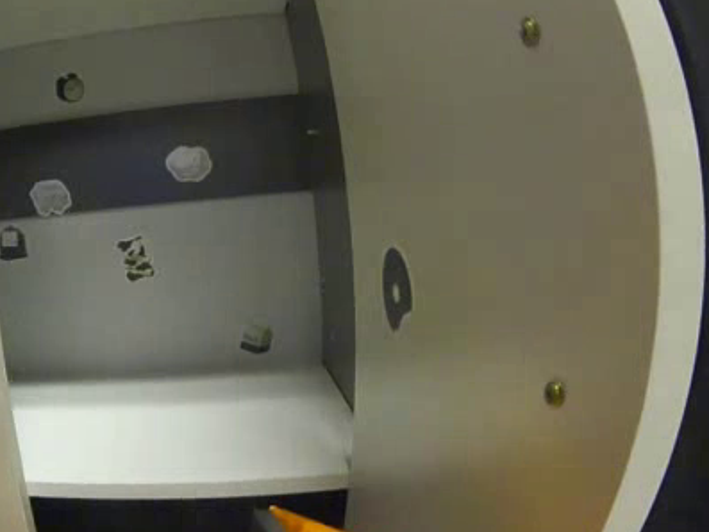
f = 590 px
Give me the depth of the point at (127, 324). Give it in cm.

57.0 cm.

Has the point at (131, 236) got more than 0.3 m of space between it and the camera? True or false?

True.

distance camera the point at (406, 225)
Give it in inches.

10.0 in.

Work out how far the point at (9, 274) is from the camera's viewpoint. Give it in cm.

53.1 cm.

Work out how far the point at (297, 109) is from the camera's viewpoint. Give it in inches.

22.9 in.

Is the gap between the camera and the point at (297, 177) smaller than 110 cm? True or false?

True.

